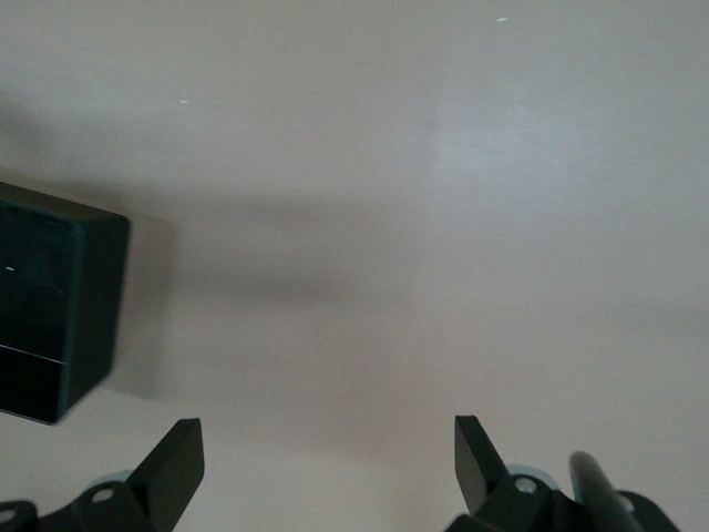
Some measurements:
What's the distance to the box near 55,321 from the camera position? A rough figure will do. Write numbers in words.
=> Fifty-four centimetres.
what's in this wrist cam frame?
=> A dark, boxy object with rounded edges sits at the left on a plain pale surface, with two black gripper fingers poking in from the bottom.
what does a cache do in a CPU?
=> It keeps recently used data close to the cores so they don't have to wait on slower main memory.
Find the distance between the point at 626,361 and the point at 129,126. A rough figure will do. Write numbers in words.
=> Sixty-five centimetres.
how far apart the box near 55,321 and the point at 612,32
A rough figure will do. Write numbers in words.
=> Seventy-three centimetres.
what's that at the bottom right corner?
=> a black gripper finger
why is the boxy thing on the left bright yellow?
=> it's not yellow, it's very dark, almost black
